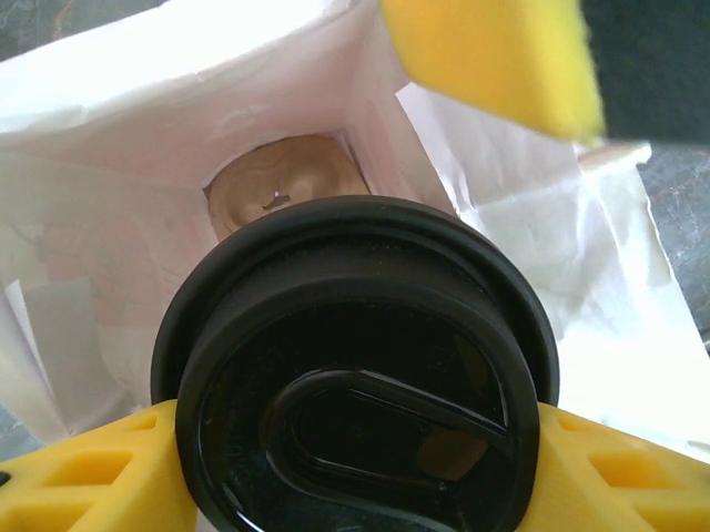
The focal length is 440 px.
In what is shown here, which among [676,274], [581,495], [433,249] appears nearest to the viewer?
[581,495]

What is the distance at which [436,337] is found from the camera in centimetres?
7.9

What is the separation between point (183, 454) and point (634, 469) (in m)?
0.079

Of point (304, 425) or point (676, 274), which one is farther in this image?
point (676, 274)

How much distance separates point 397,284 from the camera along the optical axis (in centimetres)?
7.3

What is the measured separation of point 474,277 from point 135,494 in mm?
69

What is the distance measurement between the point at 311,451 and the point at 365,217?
48 millimetres

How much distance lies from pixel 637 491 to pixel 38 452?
0.092 metres

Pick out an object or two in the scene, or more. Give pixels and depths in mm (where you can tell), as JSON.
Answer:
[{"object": "takeout coffee", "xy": [356, 365], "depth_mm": 82}, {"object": "brown tray", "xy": [291, 177]}]

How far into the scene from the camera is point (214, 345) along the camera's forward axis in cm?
7.5

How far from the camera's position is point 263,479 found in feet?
0.281

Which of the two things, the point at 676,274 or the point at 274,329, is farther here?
the point at 676,274

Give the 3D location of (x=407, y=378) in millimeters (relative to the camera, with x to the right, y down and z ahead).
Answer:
(11, 21, 83)

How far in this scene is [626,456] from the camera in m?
0.070

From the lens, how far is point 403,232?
8.5 centimetres

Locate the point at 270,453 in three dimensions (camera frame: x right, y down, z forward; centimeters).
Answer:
(-1.5, 3.6, 8.3)

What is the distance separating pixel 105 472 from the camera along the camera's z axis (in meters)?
0.064

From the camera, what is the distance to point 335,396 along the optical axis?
0.276 ft
